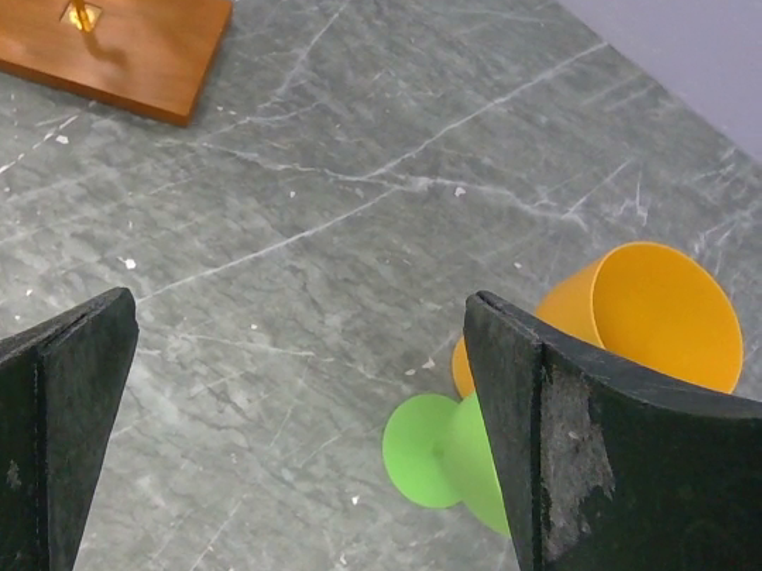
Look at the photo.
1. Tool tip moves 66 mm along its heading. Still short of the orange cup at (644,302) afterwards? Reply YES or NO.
YES
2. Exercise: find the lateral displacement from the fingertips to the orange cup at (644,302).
right by 184 mm
